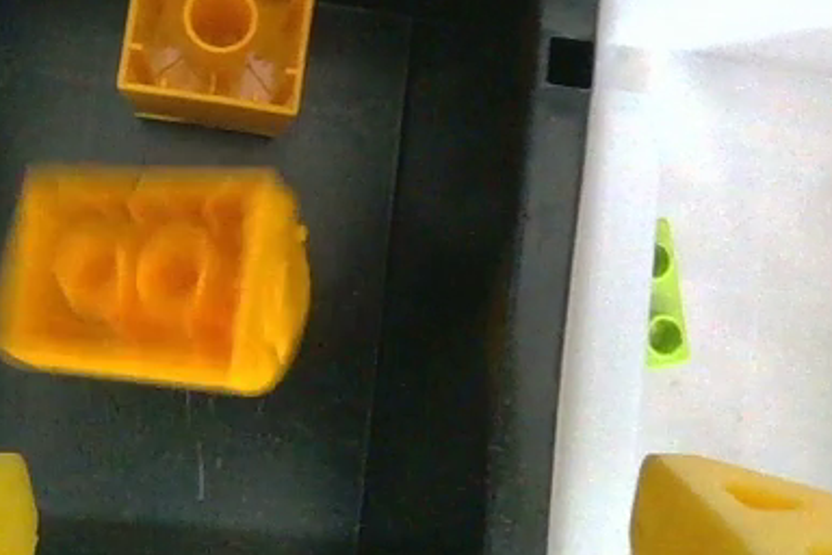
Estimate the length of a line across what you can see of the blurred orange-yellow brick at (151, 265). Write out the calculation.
Real size ≈ 3.9 cm
Edges: (138, 380), (163, 169)
Apparent size = √((163 − 138)² + (380 − 169)²) = 212 px
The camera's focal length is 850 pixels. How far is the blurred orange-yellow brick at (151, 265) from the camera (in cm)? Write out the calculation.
Distance from the camera = focal length × real size ÷ apparent size = 850 × 3.9 ÷ 212 = 15.6 cm
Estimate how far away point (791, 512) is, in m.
0.07
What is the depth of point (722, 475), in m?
0.08
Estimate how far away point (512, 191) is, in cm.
12.4
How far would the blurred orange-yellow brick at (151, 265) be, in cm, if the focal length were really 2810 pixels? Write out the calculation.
Distance from the camera = focal length × real size ÷ apparent size = 2810 × 3.9 ÷ 212 = 51.7 cm
